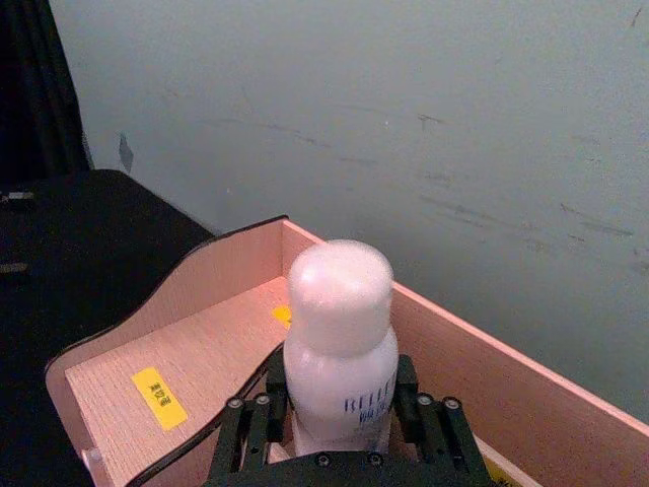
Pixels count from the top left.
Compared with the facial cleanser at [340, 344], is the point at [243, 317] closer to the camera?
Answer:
no
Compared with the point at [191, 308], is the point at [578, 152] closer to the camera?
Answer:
yes
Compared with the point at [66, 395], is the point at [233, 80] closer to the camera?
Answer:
no
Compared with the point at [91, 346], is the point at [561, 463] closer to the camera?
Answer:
yes
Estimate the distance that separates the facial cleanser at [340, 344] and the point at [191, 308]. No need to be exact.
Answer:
21 cm
